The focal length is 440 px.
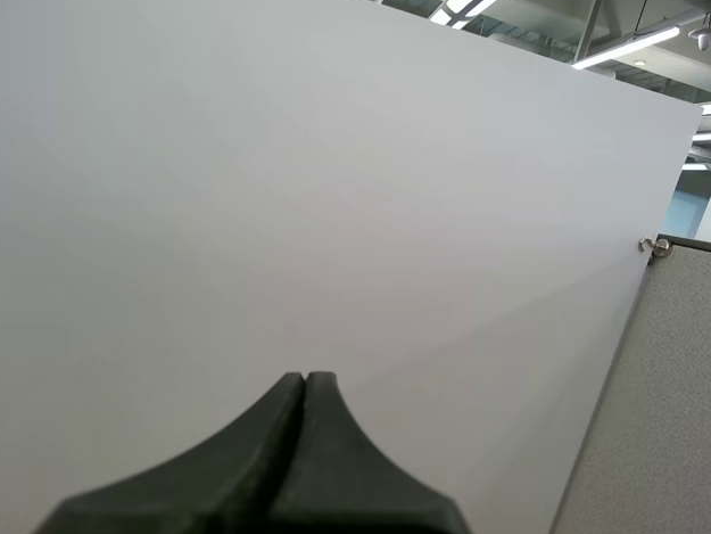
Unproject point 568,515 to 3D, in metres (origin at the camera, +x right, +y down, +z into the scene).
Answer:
(0.270, 0.315, 0.550)

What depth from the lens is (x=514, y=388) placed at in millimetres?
511

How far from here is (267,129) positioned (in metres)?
0.408

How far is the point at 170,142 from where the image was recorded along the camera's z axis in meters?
0.399

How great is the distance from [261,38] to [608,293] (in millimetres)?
454

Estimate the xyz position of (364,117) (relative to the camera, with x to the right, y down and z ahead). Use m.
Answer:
(0.009, -0.141, 0.417)

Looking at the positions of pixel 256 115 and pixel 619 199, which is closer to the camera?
pixel 256 115

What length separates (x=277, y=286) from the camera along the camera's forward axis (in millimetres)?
445

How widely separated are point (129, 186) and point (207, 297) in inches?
4.96

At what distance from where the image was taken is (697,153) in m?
4.336

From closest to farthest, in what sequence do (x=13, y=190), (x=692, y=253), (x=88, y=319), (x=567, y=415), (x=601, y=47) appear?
(x=13, y=190), (x=88, y=319), (x=692, y=253), (x=567, y=415), (x=601, y=47)

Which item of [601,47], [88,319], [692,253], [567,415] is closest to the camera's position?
[88,319]

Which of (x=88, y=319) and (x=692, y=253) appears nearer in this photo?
(x=88, y=319)

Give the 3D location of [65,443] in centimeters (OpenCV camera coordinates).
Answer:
(-30.4, 18.5, 45.9)

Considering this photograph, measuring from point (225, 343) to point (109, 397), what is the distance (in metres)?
0.134

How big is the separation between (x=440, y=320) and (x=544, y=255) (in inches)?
5.25

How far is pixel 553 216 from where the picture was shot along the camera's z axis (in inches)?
18.43

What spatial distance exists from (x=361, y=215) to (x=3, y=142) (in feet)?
1.052

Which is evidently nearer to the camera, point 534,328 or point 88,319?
point 88,319

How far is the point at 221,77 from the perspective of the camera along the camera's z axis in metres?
0.392

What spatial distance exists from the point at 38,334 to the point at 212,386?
6.82 inches

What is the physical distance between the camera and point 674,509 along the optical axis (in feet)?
1.418

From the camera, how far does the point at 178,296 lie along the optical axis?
17.11 inches
